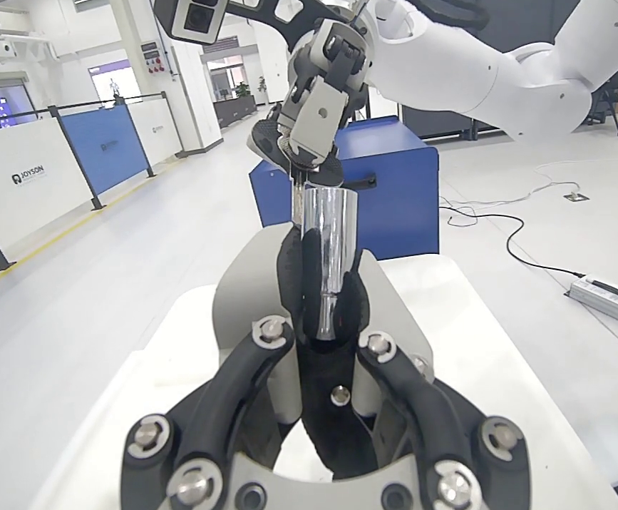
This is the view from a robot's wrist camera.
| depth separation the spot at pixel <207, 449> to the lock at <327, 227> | 0.05m |
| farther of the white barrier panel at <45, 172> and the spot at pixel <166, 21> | the white barrier panel at <45, 172> |
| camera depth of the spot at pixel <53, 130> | 3.69m |
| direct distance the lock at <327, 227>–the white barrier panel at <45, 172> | 4.45m |
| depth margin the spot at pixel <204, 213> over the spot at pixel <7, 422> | 1.93m |
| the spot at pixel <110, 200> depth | 4.49m |
